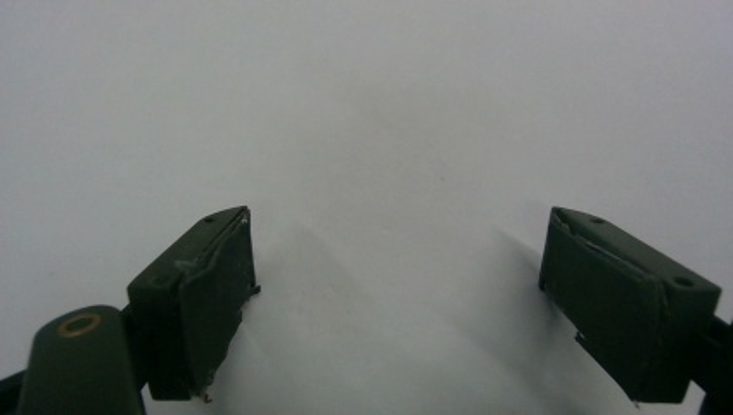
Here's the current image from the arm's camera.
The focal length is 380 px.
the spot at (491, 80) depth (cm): 14.8
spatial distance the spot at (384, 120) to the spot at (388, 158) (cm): 1.7
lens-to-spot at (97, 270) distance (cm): 10.9
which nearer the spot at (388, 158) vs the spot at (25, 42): spot at (388, 158)
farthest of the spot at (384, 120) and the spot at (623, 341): spot at (384, 120)
